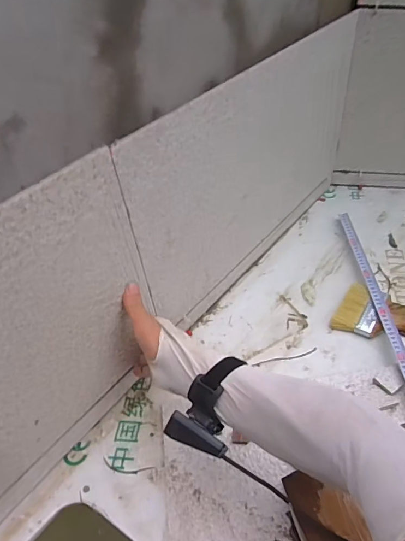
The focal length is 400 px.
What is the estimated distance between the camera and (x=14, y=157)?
40.3 centimetres

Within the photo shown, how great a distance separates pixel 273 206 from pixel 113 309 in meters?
0.41

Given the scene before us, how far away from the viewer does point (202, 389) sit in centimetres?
41.5

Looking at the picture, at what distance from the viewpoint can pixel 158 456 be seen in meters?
0.54

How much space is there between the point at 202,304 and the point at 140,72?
1.185 feet

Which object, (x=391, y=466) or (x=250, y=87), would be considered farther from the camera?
(x=250, y=87)

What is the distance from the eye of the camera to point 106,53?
0.44 meters

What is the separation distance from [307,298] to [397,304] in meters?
0.17

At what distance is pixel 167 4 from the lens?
1.562 ft

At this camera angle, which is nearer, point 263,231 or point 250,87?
point 250,87

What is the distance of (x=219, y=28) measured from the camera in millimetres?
549

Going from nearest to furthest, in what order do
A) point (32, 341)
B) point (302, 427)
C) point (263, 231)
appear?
point (302, 427) → point (32, 341) → point (263, 231)

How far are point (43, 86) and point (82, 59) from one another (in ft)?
0.16

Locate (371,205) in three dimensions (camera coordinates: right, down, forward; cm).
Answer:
(38.8, -13.9, 91.1)

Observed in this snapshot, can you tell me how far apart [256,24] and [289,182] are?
290mm

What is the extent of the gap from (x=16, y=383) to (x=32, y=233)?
160mm

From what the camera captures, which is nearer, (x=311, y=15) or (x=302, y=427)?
(x=302, y=427)

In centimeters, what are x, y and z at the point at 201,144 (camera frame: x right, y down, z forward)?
(0.4, -15.5, 56.8)

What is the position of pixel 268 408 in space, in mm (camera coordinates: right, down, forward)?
(63, 134, 363)

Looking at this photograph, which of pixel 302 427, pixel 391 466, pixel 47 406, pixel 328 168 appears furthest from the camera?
pixel 328 168

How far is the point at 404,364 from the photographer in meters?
0.58

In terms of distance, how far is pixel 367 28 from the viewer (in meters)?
0.78

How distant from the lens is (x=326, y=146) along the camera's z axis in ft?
2.89
